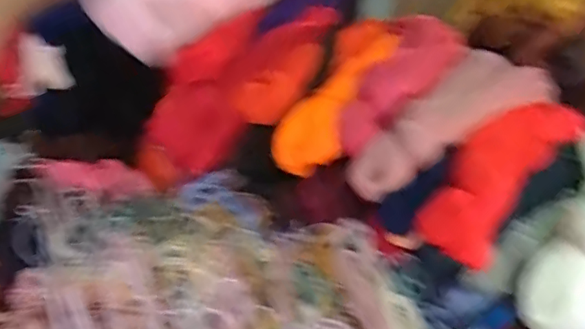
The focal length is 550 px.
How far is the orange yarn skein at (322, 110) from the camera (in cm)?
71.0
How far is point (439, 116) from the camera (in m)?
0.65
